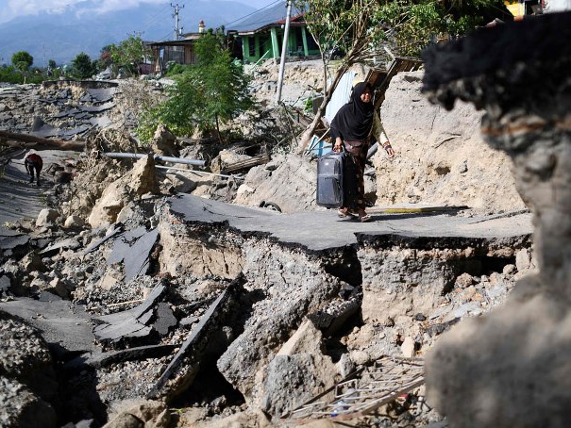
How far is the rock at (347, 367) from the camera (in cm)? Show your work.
Edges: (340, 355), (351, 373)
Real size ≈ 16.0 cm
Size in the image = √((351 − 340)² + (373 − 355)²) = 21 px
Focal length ≈ 650 px
Distance = focal length × real size ÷ size in the image = 650 × 16.0 ÷ 21 = 495.2 cm
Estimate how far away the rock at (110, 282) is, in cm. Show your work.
Edges: (99, 281), (121, 281)
Real size ≈ 27.5 cm
Size in the image = 121 − 99 = 22 px
Distance = focal length × real size ÷ size in the image = 650 × 27.5 ÷ 22 = 812.5 cm
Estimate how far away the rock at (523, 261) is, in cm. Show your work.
Edges: (523, 247), (523, 270)
Real size ≈ 18.8 cm
Size in the image = 270 − 247 = 23 px
Distance = focal length × real size ÷ size in the image = 650 × 18.8 ÷ 23 = 531.3 cm
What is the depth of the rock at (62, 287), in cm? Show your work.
Edges: (49, 282), (73, 290)
Real size ≈ 31.4 cm
Size in the image = √((73 − 49)² + (290 − 282)²) = 25 px
Distance = focal length × real size ÷ size in the image = 650 × 31.4 ÷ 25 = 816.4 cm
